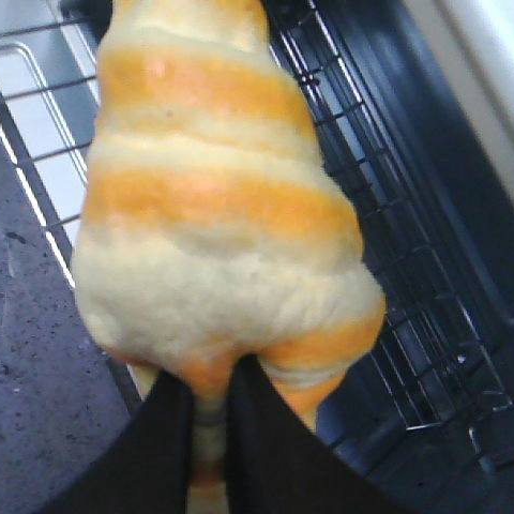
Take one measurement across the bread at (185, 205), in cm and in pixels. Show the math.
True span ≈ 6.1 cm
Endpoints: (87, 199), (356, 218)
Apparent span = √((356 − 87)² + (218 − 199)²) = 270 px
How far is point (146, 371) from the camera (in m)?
0.112
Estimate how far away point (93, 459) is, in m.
0.233
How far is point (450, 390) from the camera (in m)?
0.283
